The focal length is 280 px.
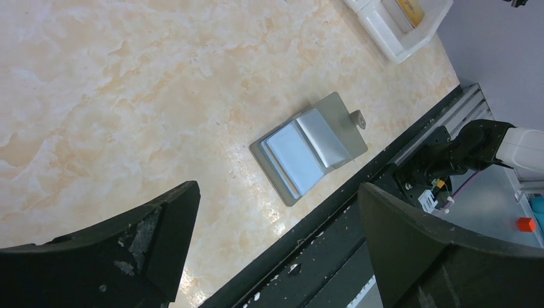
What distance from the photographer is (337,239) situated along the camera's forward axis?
16.78 inches

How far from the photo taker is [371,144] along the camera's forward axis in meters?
0.49

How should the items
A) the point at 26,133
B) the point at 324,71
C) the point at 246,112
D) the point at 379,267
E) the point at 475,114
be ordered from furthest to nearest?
the point at 475,114
the point at 324,71
the point at 246,112
the point at 26,133
the point at 379,267

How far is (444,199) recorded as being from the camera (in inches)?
21.94

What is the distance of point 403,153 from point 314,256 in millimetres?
271

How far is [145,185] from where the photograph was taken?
0.32m

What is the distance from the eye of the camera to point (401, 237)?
0.314 feet

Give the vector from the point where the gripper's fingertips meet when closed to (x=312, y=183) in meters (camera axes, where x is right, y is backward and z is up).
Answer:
(0.052, -0.255, -0.023)

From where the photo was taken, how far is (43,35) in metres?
0.29

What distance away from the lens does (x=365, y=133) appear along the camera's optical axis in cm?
48.9

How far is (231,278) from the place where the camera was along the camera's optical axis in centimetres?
34.6

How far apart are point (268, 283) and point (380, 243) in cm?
28.9

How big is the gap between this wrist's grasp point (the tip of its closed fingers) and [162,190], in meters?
0.22

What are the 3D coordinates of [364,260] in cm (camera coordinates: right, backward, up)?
(14.1, -44.0, -16.9)

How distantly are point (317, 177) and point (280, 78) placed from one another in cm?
15.9

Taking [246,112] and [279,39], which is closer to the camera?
[246,112]

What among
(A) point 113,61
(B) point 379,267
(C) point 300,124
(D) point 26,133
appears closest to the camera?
(B) point 379,267

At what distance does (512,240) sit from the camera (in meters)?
0.66

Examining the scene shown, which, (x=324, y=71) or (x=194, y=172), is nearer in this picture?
(x=194, y=172)

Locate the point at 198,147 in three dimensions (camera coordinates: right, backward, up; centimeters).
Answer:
(-9.8, -34.9, 0.8)

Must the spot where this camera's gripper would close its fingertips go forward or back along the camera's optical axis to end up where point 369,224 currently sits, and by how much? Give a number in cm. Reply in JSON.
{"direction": "back", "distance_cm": 2.0}

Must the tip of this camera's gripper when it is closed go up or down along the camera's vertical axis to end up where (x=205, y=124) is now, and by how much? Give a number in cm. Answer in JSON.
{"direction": "up", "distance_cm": 5.7}

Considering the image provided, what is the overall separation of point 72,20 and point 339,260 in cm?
46.4

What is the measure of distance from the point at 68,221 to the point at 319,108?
0.33 meters

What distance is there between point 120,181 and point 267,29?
0.969 ft

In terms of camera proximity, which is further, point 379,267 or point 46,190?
point 46,190

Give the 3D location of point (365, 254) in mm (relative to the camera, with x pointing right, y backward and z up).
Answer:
(142, -443, -161)
